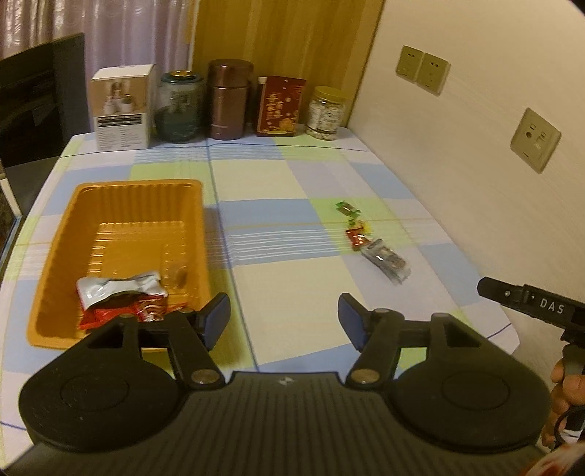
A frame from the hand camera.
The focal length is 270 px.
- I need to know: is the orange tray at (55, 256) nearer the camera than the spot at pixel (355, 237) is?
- yes
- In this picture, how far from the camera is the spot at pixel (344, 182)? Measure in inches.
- 23.7 inches
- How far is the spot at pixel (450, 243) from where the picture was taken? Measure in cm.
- 51.6 centimetres
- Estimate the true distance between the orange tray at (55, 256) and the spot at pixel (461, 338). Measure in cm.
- 38.7 centimetres
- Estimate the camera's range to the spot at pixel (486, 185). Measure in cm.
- 43.1 centimetres
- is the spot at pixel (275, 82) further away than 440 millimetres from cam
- yes
